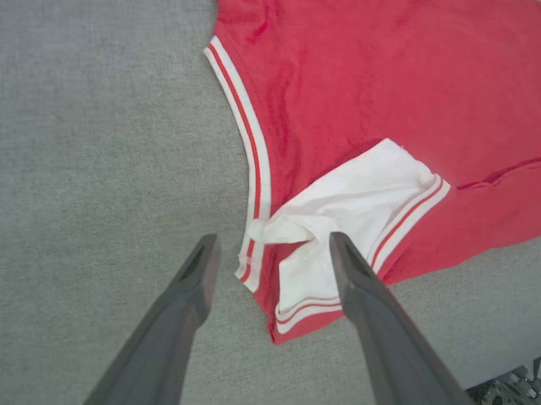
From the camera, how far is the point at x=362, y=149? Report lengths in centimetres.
20.7 centimetres

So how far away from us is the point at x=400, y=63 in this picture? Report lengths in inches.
8.9 inches

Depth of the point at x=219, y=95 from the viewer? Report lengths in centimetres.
20.0 centimetres

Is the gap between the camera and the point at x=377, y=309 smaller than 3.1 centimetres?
no

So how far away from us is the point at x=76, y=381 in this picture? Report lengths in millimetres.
168 millimetres

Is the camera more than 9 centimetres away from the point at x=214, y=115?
yes

